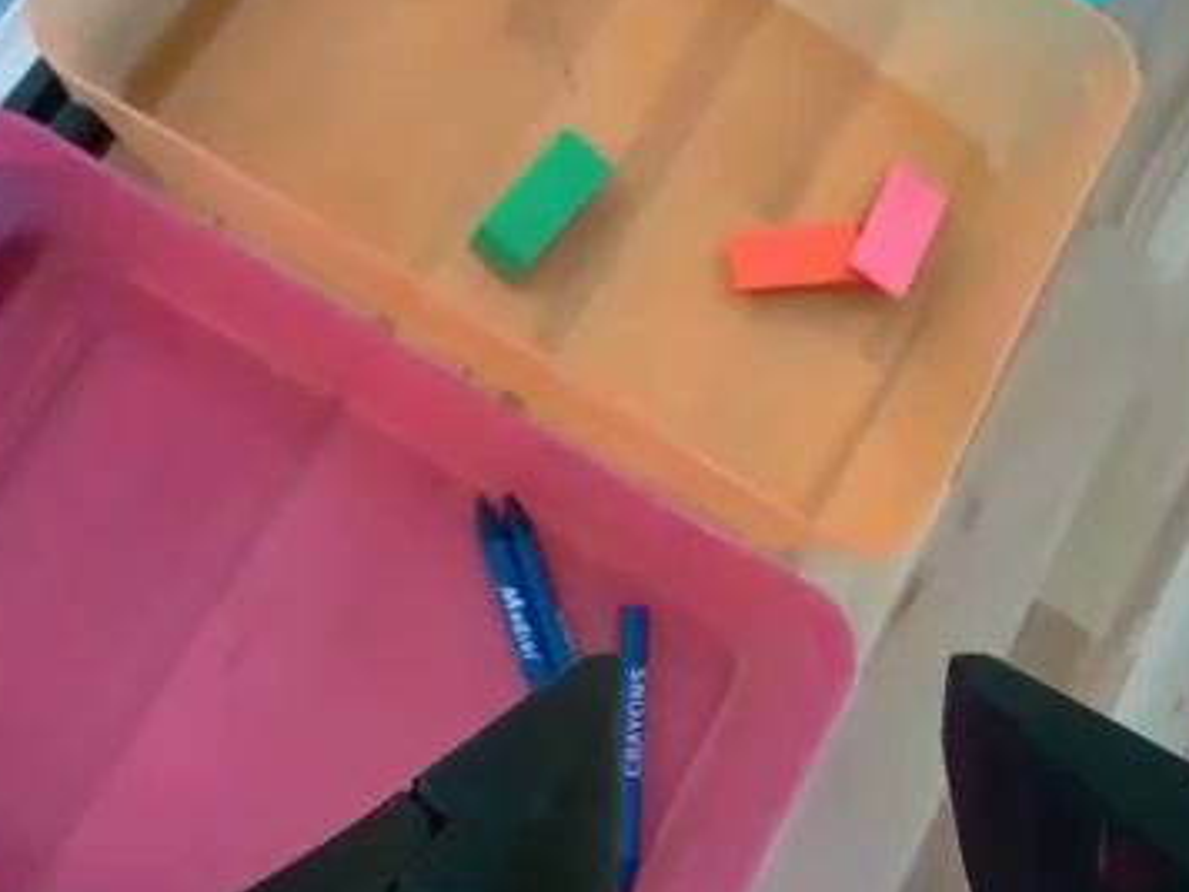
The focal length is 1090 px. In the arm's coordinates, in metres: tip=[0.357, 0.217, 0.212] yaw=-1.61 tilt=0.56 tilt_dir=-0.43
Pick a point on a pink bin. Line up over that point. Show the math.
Pink bin: pixel (35, 546)
Going straight down, the gripper lands at: (572, 708)
Offset right in the image ≈ -0.148 m
Offset up in the image ≈ 0.043 m
Image right, in the arm's axes = (cos(yaw), sin(yaw)) = (cos(-1.61), sin(-1.61)) = (-0.039, -0.999)
Image up, in the arm's axes = (-sin(yaw), cos(yaw)) = (0.999, -0.039)
Move = offset right · image right + offset up · image up = -0.148 · (-0.039, -0.999) + 0.043 · (0.999, -0.039) = (0.049, 0.146) m
Target = tip + move = (0.357, 0.217) + (0.049, 0.146) = (0.406, 0.363) m
Length of the move = √(0.049² + 0.146²) = 0.154 m
Already lined up (within 0.02 m)? 0.154 ≥ 0.02, so no
